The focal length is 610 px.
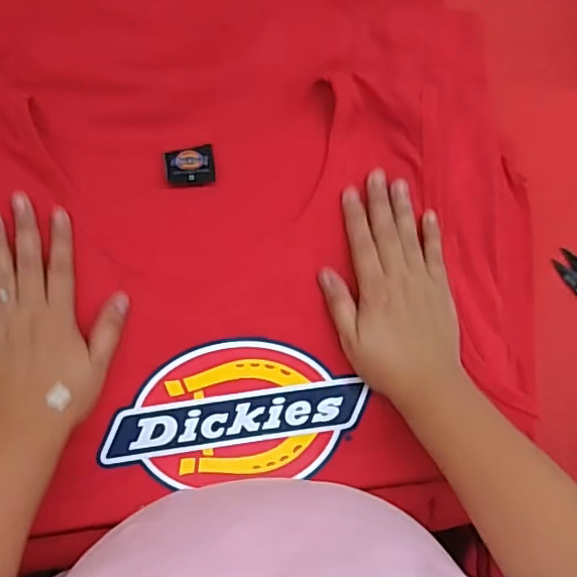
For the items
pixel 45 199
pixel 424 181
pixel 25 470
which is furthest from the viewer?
pixel 424 181

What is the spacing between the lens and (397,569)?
27.1 centimetres

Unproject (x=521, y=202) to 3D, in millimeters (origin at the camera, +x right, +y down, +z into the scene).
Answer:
(197, -69, 561)

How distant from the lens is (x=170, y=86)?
20.65 inches

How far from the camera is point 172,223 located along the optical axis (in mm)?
523

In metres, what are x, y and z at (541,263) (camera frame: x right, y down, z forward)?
(0.226, -0.017, 0.580)

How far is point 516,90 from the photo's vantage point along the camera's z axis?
2.024 ft

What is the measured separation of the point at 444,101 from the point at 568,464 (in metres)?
0.34

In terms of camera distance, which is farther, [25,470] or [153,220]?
[153,220]

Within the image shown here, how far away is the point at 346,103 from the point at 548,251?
0.754 feet

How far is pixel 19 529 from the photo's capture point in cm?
37.7

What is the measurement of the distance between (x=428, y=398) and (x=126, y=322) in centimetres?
25.5

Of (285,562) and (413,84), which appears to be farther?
(413,84)

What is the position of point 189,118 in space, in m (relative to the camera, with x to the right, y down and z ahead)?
(-0.085, -0.136, 0.526)

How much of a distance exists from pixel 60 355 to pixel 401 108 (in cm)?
33.8

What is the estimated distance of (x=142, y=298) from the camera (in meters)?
0.51

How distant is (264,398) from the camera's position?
519 mm

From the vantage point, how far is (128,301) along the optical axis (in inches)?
19.91

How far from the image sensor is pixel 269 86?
1.744ft

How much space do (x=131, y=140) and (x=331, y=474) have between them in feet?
1.07

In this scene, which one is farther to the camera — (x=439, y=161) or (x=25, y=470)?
(x=439, y=161)

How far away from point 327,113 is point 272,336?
0.19 m

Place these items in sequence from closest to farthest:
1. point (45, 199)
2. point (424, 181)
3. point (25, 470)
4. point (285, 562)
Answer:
point (285, 562)
point (25, 470)
point (45, 199)
point (424, 181)
